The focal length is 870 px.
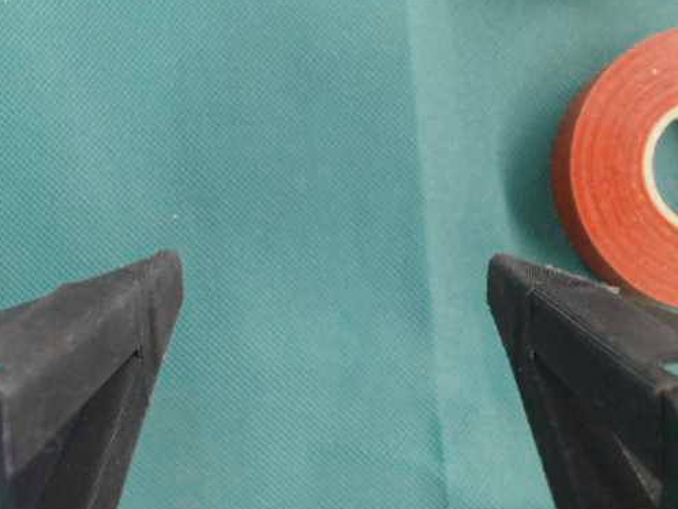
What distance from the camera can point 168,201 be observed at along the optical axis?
0.232 m

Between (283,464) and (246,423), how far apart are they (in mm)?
15

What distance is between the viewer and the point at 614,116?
8.83 inches

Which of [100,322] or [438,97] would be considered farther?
[438,97]

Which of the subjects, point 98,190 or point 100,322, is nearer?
point 100,322

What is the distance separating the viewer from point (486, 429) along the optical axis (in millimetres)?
238

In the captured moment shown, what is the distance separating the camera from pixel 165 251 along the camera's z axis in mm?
159

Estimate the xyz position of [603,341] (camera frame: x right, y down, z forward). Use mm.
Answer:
(34, 11, 113)

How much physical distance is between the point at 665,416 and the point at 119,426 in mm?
80

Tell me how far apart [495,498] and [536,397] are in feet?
0.346

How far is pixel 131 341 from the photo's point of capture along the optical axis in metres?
0.137

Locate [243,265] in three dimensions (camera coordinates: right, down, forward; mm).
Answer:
(-26, 3, 234)

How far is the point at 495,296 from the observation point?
16.2cm

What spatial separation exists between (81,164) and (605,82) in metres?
0.139

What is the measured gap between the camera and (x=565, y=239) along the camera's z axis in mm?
241

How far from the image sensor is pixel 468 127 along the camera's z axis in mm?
240
